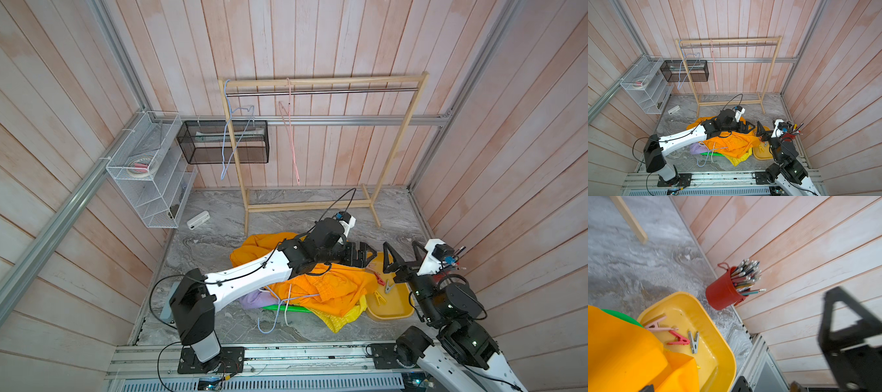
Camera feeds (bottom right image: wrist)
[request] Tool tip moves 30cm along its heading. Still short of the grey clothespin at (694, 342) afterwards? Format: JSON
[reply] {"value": false}
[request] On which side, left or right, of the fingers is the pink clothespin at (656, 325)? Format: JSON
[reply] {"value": "left"}
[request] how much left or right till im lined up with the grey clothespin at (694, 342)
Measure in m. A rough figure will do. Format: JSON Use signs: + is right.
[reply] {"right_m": -0.07}
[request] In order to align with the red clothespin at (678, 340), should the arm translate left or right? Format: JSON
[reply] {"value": "left"}
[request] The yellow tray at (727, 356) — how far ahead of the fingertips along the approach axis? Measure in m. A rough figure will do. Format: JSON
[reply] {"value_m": 0.21}
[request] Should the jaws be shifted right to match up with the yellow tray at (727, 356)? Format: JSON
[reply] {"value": true}
